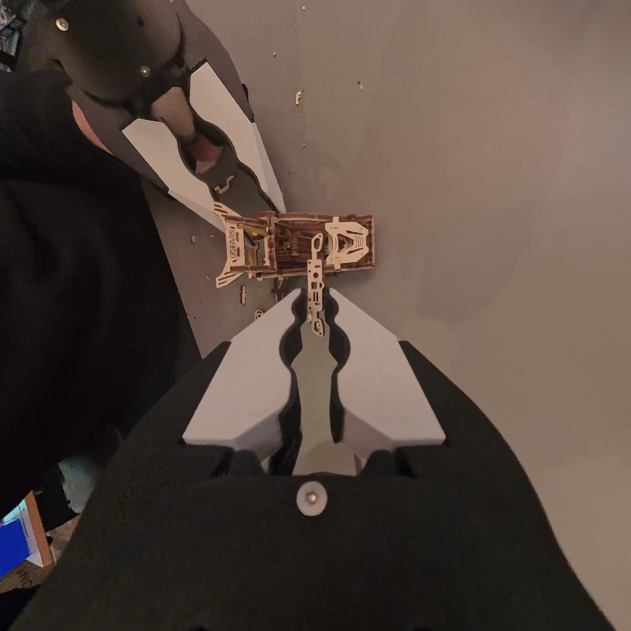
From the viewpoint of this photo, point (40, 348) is 23.4 centimeters away.
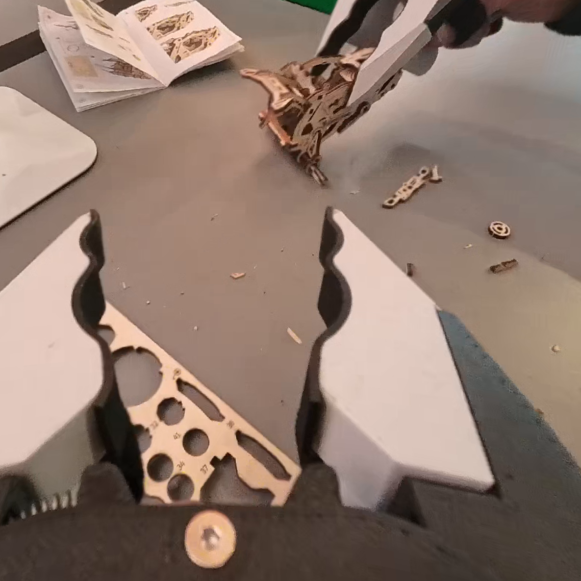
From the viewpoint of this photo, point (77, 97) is 33.7 centimeters away.
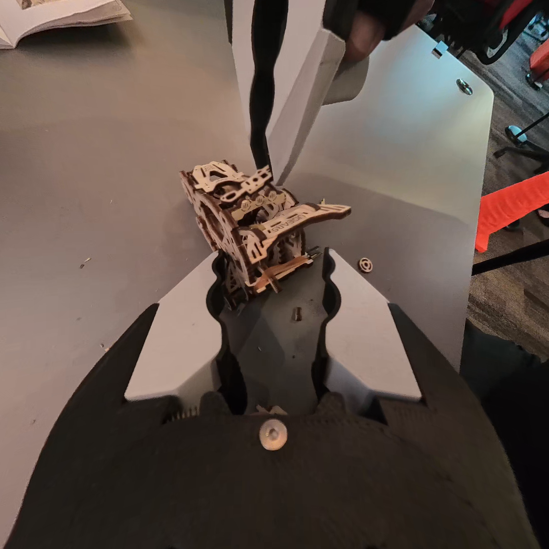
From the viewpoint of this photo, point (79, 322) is 12.6 centimeters away.
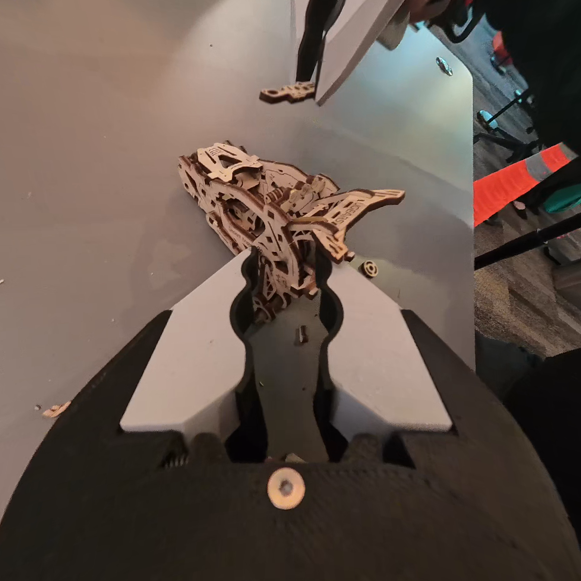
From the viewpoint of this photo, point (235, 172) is 14.9 centimeters away.
